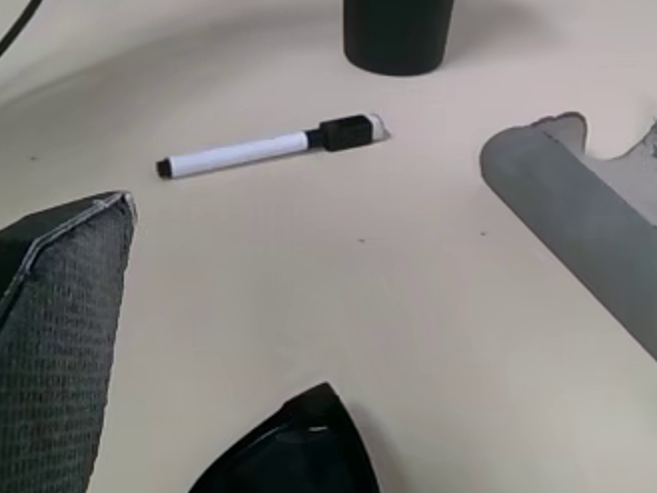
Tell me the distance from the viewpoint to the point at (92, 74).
around 16.8 inches

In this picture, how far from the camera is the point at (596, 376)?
around 10.3 inches

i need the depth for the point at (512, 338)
around 10.9 inches

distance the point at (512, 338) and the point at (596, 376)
around 1.2 inches

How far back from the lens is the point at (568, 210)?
around 12.0 inches

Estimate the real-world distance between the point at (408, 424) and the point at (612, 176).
around 7.1 inches

